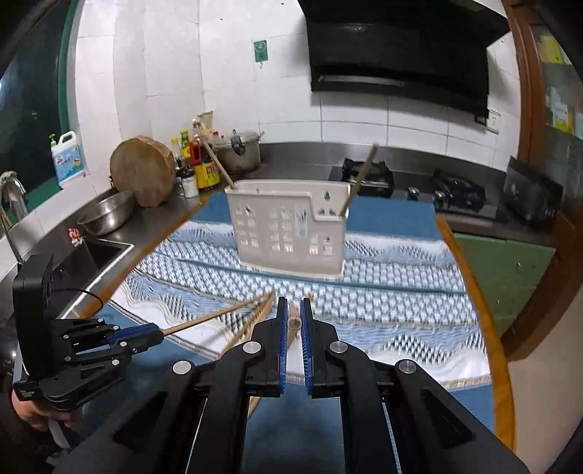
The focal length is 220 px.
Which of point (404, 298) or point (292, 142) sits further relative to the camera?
point (292, 142)

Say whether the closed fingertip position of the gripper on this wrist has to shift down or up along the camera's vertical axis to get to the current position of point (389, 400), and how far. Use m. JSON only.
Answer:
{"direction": "down", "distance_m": 0.017}

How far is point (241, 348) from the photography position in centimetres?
7.8

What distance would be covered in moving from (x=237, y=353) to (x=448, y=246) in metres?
0.516

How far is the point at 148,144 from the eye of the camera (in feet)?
2.081

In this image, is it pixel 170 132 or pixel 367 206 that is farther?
pixel 170 132

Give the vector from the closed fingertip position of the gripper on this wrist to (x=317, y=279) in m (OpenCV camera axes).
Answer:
(0.044, 0.015, 0.244)

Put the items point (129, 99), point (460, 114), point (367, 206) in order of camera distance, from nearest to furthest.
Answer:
point (367, 206)
point (129, 99)
point (460, 114)

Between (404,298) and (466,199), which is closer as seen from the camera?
(404,298)

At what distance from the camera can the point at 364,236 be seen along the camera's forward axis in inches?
18.70

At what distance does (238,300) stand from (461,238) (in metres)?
0.685

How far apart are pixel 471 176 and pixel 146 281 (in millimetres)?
1404

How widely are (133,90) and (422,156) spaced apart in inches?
55.35

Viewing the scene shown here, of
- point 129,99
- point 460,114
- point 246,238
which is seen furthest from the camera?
point 460,114

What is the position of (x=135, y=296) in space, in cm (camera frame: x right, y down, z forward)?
(-30.8, 9.5, 36.2)

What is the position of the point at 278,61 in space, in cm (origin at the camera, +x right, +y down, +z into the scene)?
(-5.7, -92.4, 82.4)

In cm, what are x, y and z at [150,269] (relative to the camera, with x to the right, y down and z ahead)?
(-30.5, 4.7, 42.0)

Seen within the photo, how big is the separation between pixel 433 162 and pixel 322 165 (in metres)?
0.581

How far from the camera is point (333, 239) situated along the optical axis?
0.333 meters

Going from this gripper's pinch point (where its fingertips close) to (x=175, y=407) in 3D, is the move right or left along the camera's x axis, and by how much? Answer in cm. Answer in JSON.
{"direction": "left", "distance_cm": 3.5}

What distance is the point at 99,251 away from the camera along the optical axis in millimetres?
544

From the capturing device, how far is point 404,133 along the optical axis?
89.1 cm

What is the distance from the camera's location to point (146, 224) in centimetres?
66.2

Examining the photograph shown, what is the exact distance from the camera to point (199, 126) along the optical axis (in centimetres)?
76.5

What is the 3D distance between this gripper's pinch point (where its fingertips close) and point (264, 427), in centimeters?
17.0

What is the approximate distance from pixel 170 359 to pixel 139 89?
104.2 cm

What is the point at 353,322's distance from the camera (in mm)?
296
